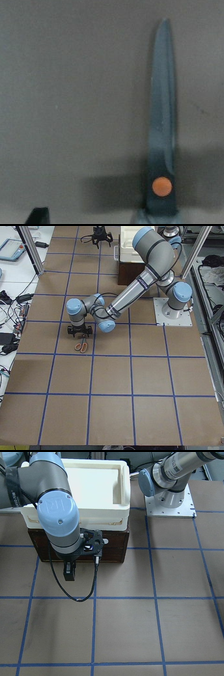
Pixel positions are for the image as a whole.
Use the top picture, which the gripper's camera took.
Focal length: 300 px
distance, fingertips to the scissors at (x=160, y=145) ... 3.6 centimetres
